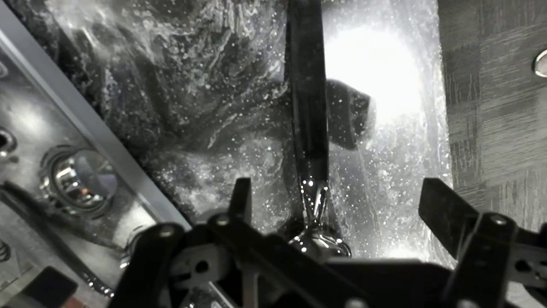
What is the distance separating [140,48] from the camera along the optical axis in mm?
182

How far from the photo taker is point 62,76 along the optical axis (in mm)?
174

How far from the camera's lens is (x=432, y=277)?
89 millimetres

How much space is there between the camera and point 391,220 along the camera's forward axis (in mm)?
242

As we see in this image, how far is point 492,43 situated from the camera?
109.6 cm

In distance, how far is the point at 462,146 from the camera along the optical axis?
49.84 inches

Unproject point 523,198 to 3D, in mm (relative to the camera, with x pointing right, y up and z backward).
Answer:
(1091, -193, -1385)

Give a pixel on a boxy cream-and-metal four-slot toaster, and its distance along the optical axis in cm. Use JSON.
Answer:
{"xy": [42, 118], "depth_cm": 15.8}

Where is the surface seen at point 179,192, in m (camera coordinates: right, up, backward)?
(-0.067, -0.027, -0.219)

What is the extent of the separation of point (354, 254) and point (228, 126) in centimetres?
14.6

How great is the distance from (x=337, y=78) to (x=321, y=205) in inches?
3.33

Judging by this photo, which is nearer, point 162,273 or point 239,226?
point 162,273

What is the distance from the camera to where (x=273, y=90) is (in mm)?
195

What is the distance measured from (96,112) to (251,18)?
110 millimetres

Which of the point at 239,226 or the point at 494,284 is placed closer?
the point at 494,284

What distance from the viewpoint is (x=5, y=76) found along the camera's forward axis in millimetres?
148

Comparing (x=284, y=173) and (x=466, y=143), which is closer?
(x=284, y=173)

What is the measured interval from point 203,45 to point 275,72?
4.5 cm
